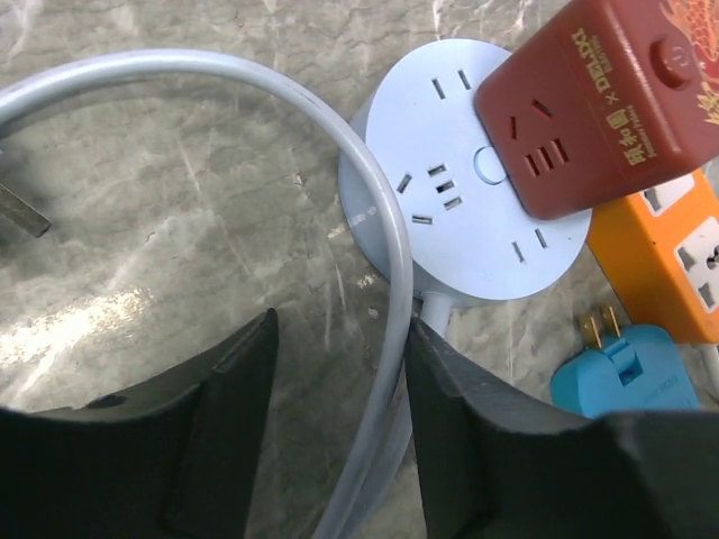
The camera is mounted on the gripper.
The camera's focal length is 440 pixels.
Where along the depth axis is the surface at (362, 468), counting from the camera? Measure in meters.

0.140 m

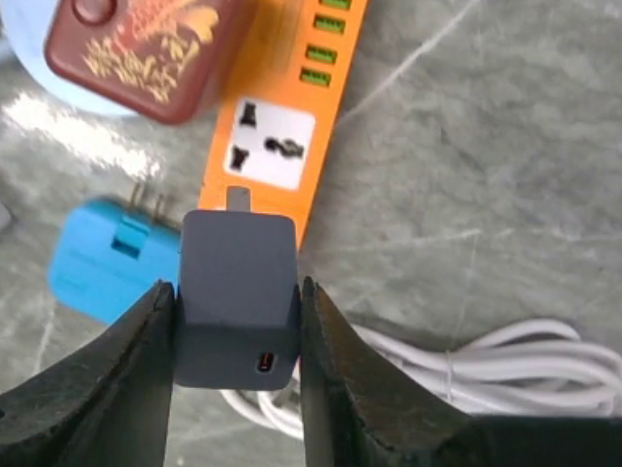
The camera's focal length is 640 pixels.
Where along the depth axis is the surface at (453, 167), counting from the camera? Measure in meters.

0.305 m

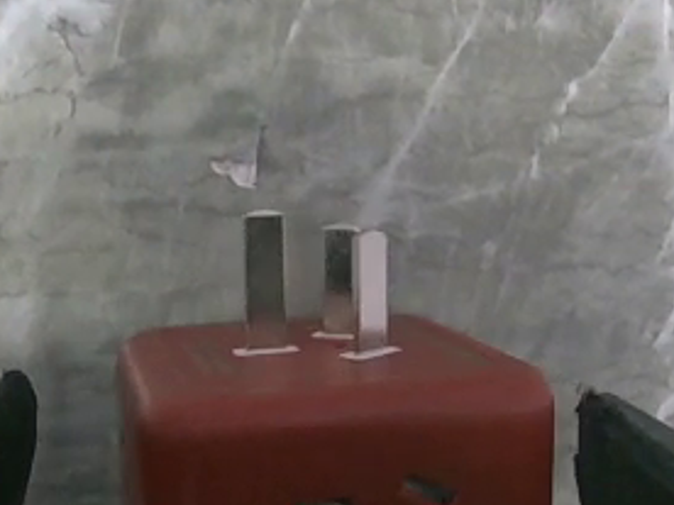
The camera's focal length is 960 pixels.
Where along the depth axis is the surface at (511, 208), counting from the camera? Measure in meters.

0.185 m

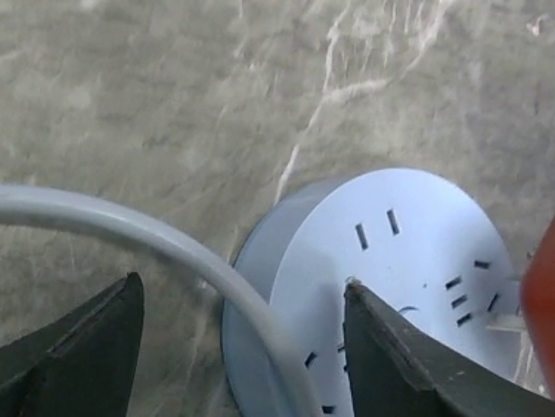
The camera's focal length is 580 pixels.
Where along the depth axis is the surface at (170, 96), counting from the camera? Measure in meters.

0.175 m

